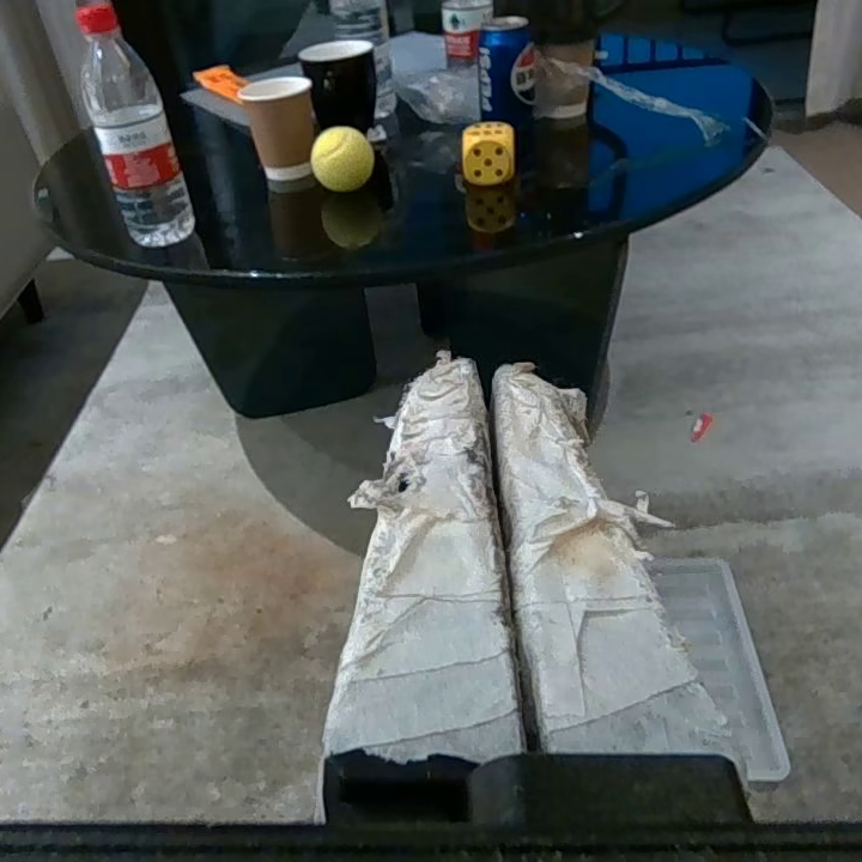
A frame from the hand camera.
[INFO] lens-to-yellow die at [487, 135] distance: 768 millimeters
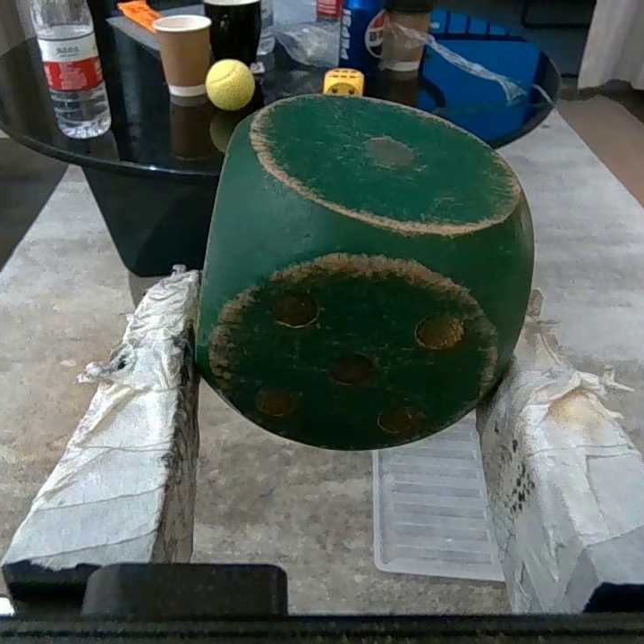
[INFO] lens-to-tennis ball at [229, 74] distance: 747 millimeters
